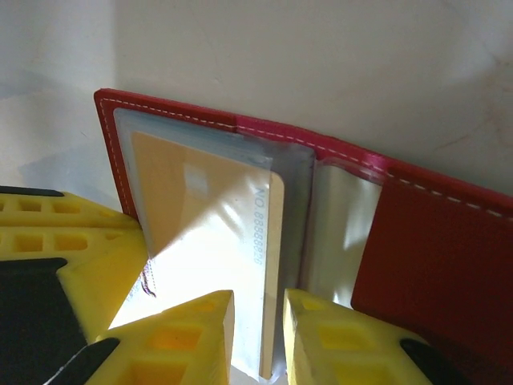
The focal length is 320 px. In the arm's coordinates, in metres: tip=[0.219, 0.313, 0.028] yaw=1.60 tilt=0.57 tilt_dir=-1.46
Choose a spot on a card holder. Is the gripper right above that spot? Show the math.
Card holder: pixel (442, 228)
Where the gripper would land: (262, 301)
Gap right in the picture: about 0.038 m
Gap up in the picture: about 0.039 m
Picture right, in the arm's axes = (cos(yaw), sin(yaw)) = (cos(1.60), sin(1.60)) = (-0.029, 1.000)
Picture up, in the arm's axes = (-sin(yaw), cos(yaw)) = (-1.000, -0.029)
Move = gap right * picture right + gap up * picture up = 0.038 * (-0.029, 1.000) + 0.039 * (-1.000, -0.029) = (-0.040, 0.037) m
New position = tip + move = (0.219, 0.313) + (-0.040, 0.037) = (0.179, 0.350) m
Length of the move = sqrt((-0.040)^2 + 0.037^2) = 0.054 m
Lined up (within 0.02 m)? 0.054 >= 0.02, so no
